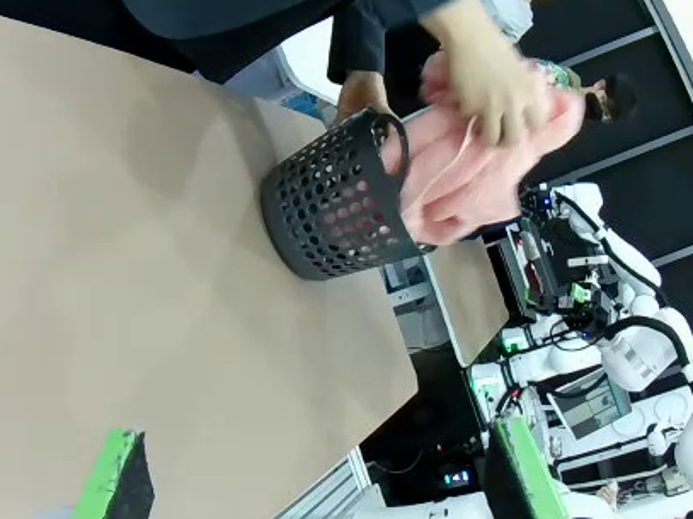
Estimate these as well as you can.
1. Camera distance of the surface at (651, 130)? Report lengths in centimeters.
approximately 442.1 centimeters
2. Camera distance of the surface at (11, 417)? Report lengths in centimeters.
approximately 41.6 centimeters
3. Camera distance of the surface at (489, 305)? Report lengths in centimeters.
approximately 275.1 centimeters
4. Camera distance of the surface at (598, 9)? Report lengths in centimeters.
approximately 445.3 centimeters
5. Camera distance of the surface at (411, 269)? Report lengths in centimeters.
approximately 239.8 centimeters
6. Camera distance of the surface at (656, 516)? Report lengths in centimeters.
approximately 398.5 centimeters
